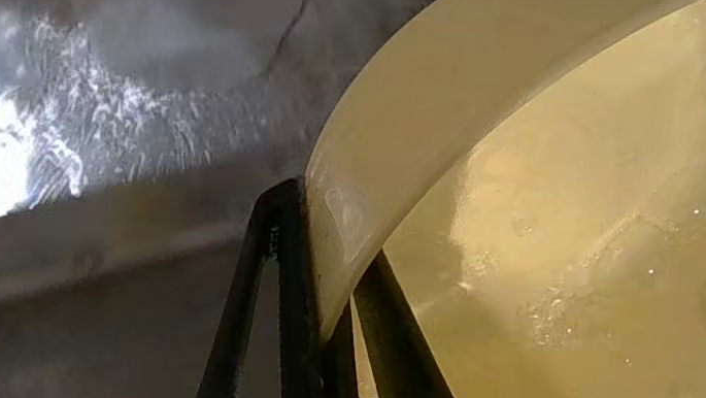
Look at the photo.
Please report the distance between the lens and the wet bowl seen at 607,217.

Around 17.5 centimeters

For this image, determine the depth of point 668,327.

Around 17.0 centimeters

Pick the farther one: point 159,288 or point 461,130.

Point 159,288

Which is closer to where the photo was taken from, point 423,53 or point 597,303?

Point 423,53

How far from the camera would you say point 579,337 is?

Around 17.6 centimeters

